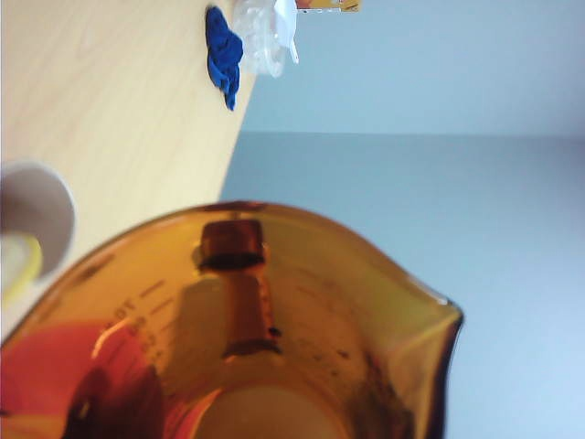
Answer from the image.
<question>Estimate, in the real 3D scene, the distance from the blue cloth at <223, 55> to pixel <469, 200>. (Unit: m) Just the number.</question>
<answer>1.544</answer>
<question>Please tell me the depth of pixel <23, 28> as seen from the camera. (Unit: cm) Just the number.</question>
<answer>34.7</answer>
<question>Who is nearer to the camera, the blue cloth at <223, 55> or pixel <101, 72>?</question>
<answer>pixel <101, 72></answer>
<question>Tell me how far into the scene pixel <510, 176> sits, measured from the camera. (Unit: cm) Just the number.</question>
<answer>197.6</answer>
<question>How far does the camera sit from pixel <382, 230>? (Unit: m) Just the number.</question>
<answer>1.928</answer>
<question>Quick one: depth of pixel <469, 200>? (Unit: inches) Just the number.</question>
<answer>76.3</answer>
